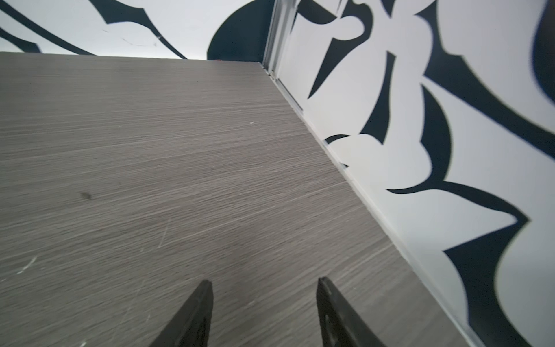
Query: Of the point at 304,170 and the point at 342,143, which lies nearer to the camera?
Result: The point at 304,170.
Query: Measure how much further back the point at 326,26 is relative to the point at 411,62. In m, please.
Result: About 0.10 metres.
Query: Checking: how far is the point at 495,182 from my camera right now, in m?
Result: About 0.20 metres.
